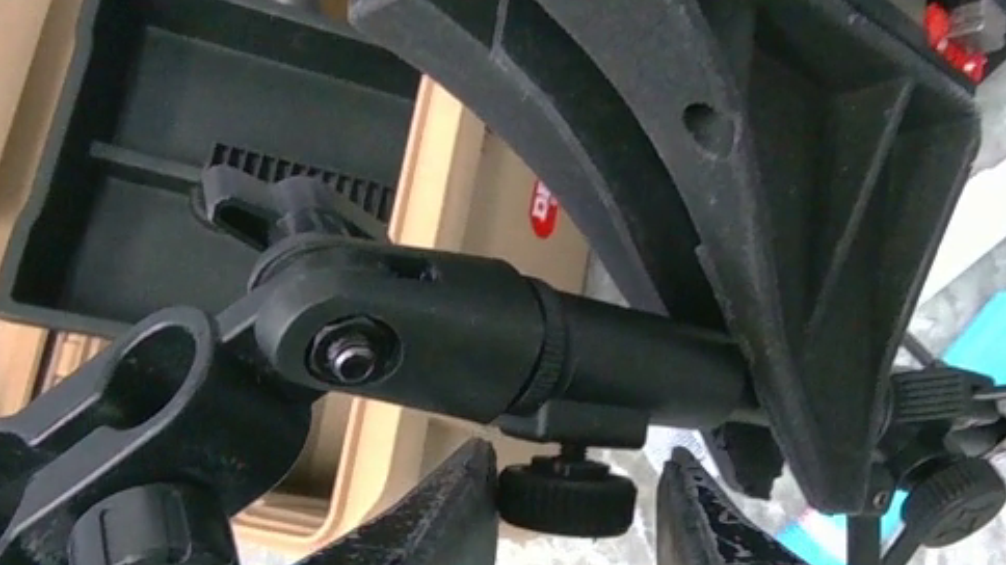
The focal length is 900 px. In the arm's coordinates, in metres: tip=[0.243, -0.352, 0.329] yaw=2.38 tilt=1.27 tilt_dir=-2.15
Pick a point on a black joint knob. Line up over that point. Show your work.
Black joint knob: pixel (150, 543)
Spot straight below the gripper: (580, 461)
Error right in the picture ≈ -0.017 m
Error up in the picture ≈ -0.019 m
Picture right, in the arm's axes = (cos(yaw), sin(yaw)) = (cos(2.38), sin(2.38)) = (-0.724, 0.690)
Picture up, in the arm's axes = (-sin(yaw), cos(yaw)) = (-0.690, -0.724)
Move = error right · picture right + error up · picture up = -0.017 · (-0.724, 0.690) + (-0.019) · (-0.690, -0.724) = (0.025, 0.002) m
Target = tip + move = (0.243, -0.352) + (0.025, 0.002) = (0.268, -0.350) m
Distance to move = √(0.025² + 0.002²) = 0.025 m
Lined up before the move (within 0.02 m)? 0.025 ≥ 0.02, so no
